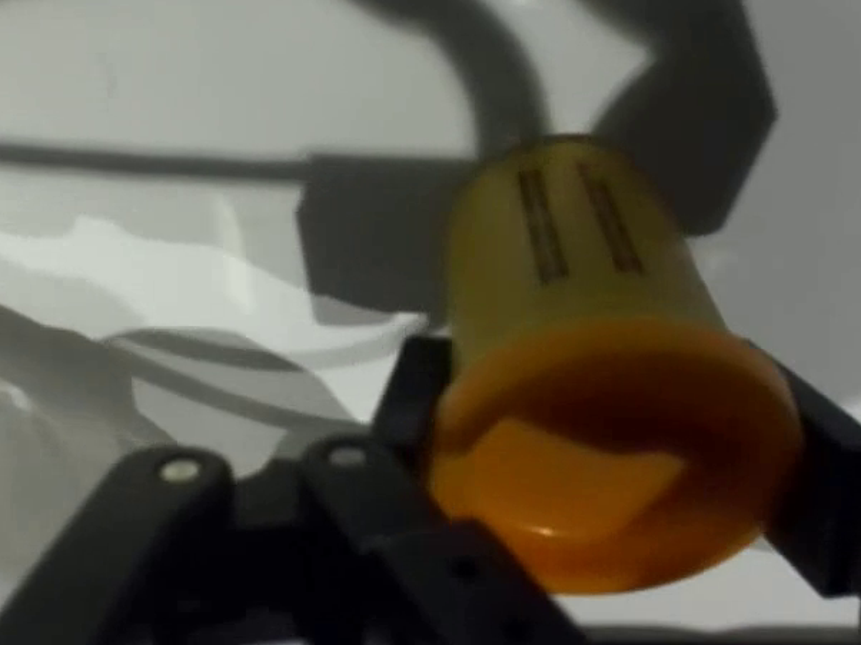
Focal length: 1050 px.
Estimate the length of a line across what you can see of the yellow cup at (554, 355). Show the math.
Actual size: about 7.0 cm
Opposite edges: (455, 203), (695, 573)
Size in pixels = sqrt((695 - 455)^2 + (573 - 203)^2) = 441 px
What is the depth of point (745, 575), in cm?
26.7
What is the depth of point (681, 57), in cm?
16.7
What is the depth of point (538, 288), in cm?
14.3
